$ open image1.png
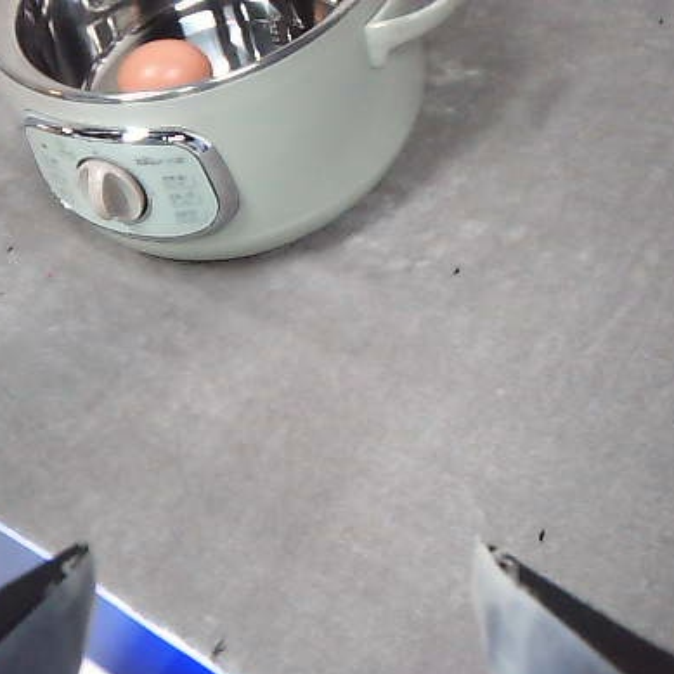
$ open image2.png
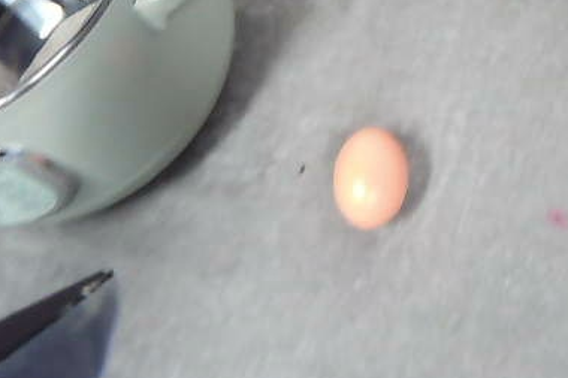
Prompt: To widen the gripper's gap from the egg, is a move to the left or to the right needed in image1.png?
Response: right

